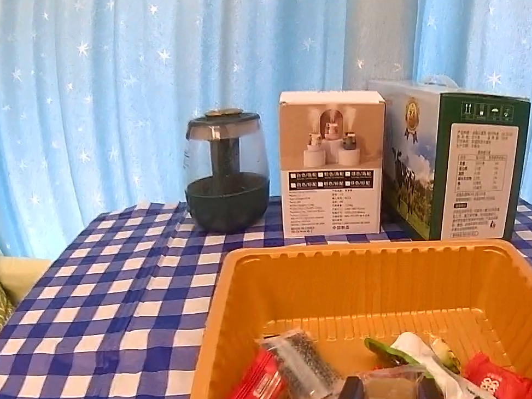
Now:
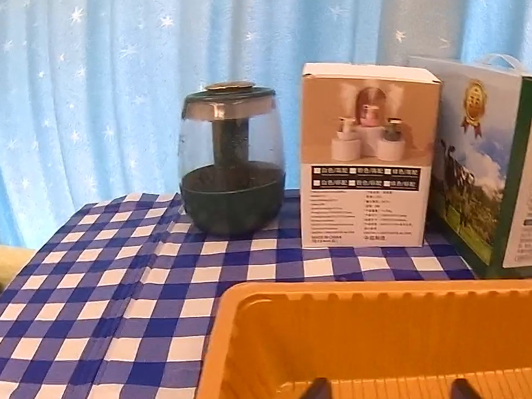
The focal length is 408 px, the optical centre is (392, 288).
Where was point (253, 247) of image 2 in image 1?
[245, 238]
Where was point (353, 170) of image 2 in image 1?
[321, 174]
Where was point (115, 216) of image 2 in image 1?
[128, 221]
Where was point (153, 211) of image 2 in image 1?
[162, 216]
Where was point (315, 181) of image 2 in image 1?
[292, 184]
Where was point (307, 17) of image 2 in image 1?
[284, 49]
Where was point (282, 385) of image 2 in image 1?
[268, 322]
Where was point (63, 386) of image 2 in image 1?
[101, 335]
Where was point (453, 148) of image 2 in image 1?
[400, 153]
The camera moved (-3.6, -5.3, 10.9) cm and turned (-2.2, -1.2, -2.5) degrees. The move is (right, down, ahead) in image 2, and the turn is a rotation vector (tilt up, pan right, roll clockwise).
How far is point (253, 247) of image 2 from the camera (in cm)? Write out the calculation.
Match in image 1: (245, 238)
Lens distortion: too large to triangulate
Depth ≈ 42.3 cm
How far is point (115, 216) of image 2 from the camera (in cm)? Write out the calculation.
Match in image 1: (128, 221)
Lens distortion: too large to triangulate
Depth ≈ 47.0 cm
